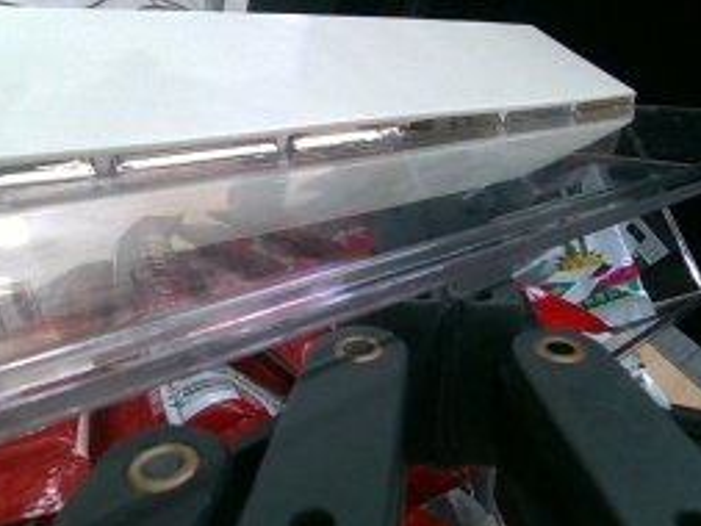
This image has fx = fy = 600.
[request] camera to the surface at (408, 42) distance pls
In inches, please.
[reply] roughly 8.6 inches
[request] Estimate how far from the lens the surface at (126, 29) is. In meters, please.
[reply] roughly 0.167 meters
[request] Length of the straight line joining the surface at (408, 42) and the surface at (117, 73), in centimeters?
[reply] roughly 11.0 centimeters
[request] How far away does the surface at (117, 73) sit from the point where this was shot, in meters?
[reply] roughly 0.150 meters
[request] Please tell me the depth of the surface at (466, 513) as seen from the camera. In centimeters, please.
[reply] roughly 27.5 centimeters
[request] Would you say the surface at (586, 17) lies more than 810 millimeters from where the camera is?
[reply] yes
